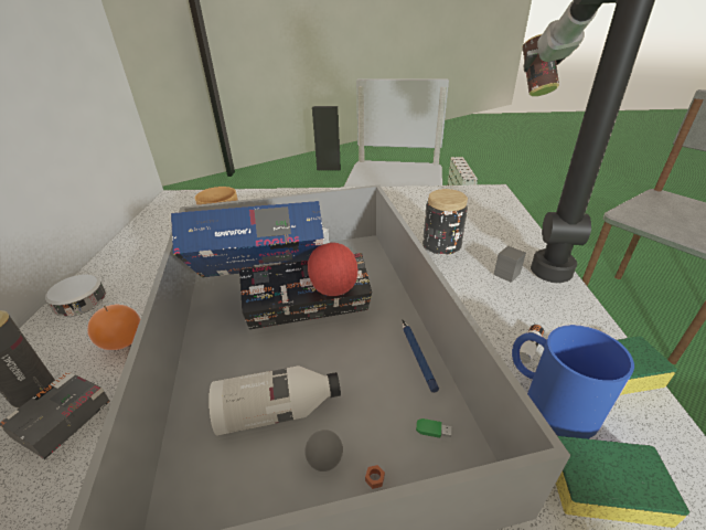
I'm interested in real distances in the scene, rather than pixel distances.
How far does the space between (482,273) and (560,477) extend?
39.7 centimetres

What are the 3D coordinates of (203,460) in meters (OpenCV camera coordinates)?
(-0.174, 0.228, 0.447)

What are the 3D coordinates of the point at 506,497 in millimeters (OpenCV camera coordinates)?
(138, 208, 344)

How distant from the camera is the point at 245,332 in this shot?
2.032 ft

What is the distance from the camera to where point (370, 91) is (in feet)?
5.898

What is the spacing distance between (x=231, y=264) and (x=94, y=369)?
0.820ft

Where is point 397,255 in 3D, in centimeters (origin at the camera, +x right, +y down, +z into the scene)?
(8.4, -1.8, 71.7)

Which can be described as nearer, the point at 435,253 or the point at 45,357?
the point at 45,357

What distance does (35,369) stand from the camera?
0.507 metres

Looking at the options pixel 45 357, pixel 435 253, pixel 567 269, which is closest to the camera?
pixel 45 357

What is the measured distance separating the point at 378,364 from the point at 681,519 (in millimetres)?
351

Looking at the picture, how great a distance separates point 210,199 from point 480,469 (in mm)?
766

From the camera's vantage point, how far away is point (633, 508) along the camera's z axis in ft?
1.212

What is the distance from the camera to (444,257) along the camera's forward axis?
78.9 cm

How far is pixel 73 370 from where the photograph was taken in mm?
568

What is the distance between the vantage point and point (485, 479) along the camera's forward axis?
1.029ft

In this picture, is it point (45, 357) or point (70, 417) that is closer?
point (70, 417)

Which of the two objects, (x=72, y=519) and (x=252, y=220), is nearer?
(x=72, y=519)

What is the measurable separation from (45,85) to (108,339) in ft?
1.688

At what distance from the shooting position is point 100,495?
0.322 metres

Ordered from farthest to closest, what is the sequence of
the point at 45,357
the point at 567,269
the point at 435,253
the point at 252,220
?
the point at 435,253 > the point at 567,269 > the point at 45,357 > the point at 252,220

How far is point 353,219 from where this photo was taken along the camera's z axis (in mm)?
830

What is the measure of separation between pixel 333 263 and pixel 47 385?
42.7 centimetres
